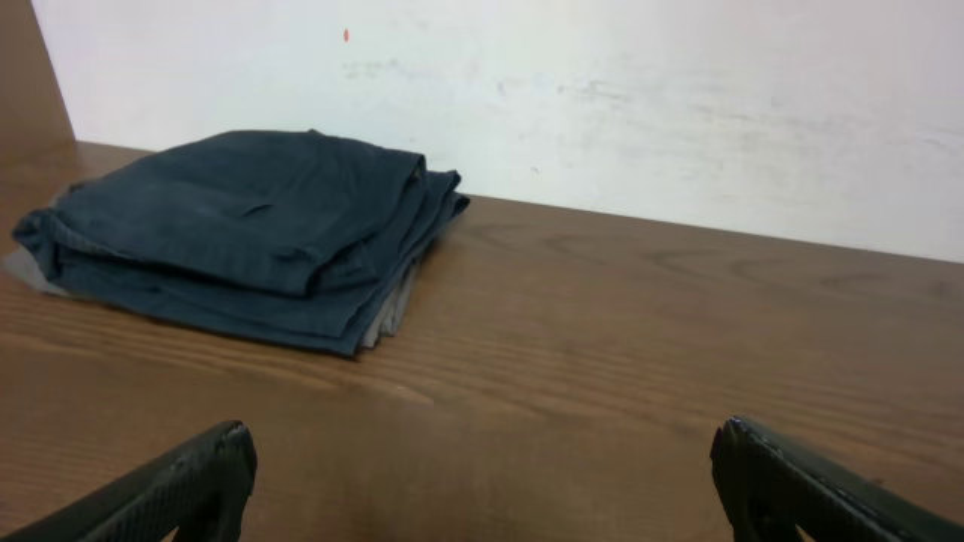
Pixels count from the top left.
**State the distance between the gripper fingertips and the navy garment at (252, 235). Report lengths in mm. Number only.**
318

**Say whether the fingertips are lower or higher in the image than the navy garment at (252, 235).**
lower

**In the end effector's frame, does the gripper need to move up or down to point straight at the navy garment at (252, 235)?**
down

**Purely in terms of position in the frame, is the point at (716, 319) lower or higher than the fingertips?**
higher

